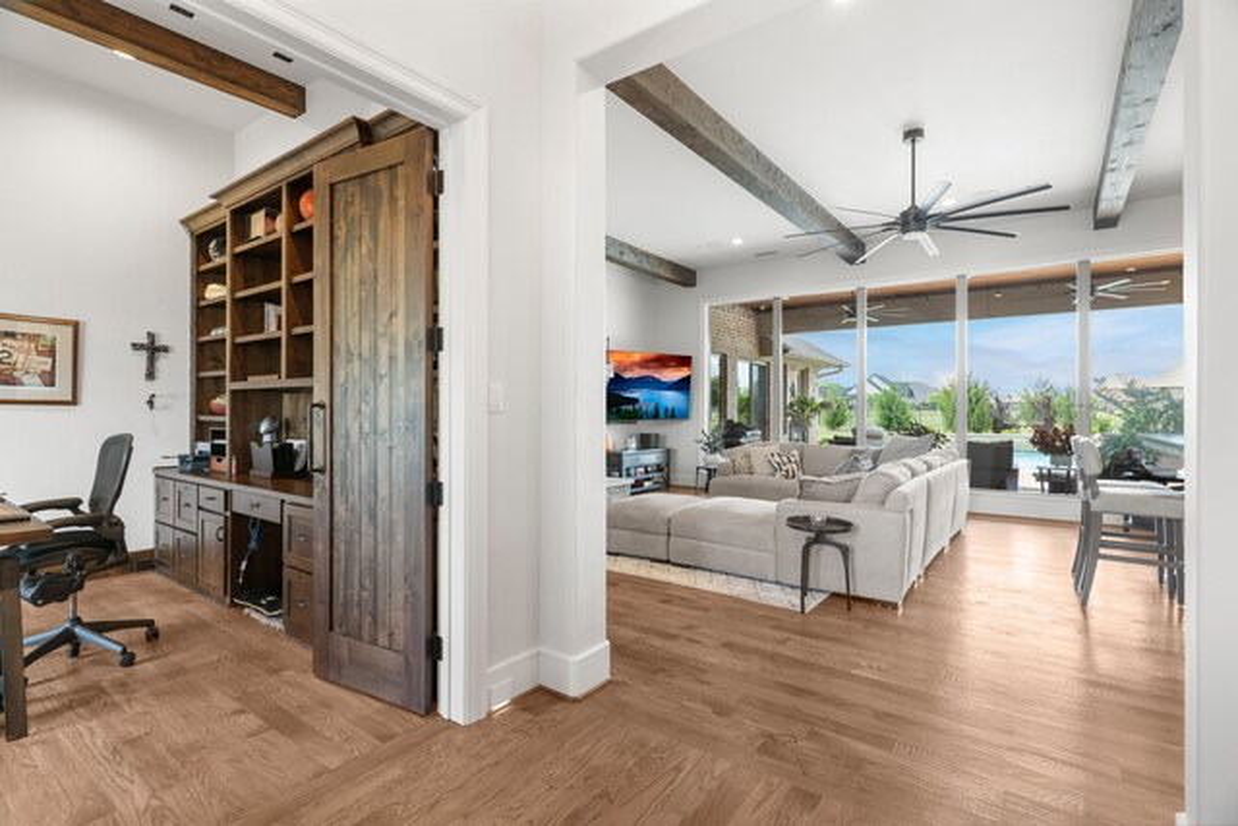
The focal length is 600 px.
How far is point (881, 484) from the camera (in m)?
3.705
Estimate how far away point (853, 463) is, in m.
5.445
